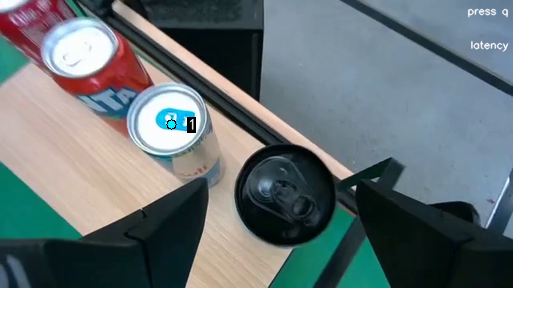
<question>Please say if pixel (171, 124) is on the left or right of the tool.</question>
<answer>Left, that's it.</answer>
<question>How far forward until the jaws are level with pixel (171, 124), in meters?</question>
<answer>0.069 metres in the pointing direction.</answer>
